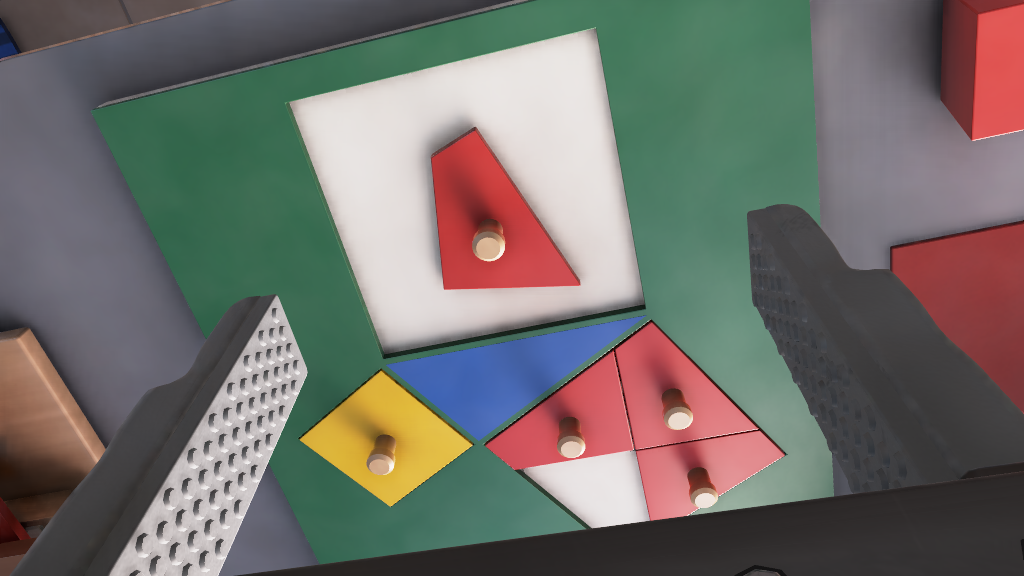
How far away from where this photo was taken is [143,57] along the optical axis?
0.345m

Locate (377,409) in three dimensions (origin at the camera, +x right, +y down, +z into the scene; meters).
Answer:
(-0.074, 0.067, 0.415)

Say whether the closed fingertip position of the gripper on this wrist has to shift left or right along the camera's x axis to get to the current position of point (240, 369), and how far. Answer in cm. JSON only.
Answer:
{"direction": "left", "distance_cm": 4.8}

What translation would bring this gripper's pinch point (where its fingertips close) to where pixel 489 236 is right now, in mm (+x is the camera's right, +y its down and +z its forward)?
(-10, -25, 190)

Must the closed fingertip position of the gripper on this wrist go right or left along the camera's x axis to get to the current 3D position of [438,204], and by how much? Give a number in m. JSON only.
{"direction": "left", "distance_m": 0.035}

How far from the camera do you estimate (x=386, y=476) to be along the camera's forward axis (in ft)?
1.438

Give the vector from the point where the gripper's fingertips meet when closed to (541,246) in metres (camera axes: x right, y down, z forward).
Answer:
(0.014, -0.022, 0.213)

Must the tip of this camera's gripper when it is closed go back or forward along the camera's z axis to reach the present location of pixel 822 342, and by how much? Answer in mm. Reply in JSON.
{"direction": "back", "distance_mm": 47}

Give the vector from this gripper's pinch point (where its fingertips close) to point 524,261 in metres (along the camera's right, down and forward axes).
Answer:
(0.006, -0.015, 0.217)

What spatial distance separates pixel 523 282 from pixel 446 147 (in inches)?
3.05

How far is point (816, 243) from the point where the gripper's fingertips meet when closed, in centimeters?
5.8

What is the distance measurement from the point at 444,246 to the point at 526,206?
0.147 feet

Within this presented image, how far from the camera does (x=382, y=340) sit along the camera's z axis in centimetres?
40.1

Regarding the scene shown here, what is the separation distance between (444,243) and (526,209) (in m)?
0.043

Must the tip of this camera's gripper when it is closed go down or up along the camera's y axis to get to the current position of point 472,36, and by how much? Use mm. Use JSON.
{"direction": "up", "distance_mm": 108}

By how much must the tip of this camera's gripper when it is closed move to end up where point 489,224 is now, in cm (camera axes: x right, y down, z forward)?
(-1.1, -3.1, 20.1)

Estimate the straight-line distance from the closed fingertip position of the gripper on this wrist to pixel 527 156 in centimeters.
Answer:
20.8

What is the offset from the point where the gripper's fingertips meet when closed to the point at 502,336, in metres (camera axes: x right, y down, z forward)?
(-0.005, 0.024, 0.240)

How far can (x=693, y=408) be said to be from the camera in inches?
16.16

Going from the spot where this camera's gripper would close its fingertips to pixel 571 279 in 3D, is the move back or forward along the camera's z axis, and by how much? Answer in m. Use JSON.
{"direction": "forward", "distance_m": 0.222}
